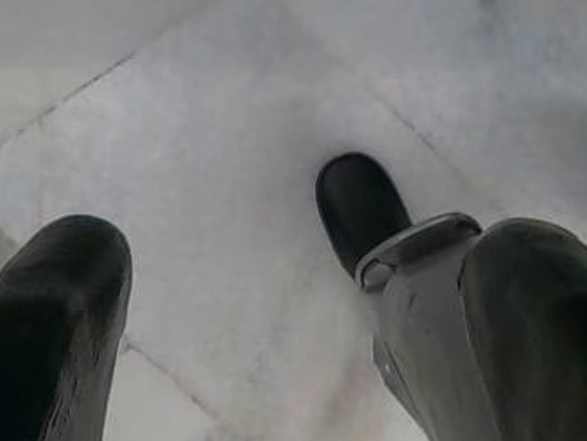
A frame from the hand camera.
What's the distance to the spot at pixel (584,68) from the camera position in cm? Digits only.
60.4
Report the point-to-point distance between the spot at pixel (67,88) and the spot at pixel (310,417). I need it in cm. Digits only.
36.6
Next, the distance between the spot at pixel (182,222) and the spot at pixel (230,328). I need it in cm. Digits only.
10.6
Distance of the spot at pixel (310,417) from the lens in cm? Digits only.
63.8
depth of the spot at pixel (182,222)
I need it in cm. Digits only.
61.0
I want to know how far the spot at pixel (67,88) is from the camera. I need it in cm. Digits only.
58.8
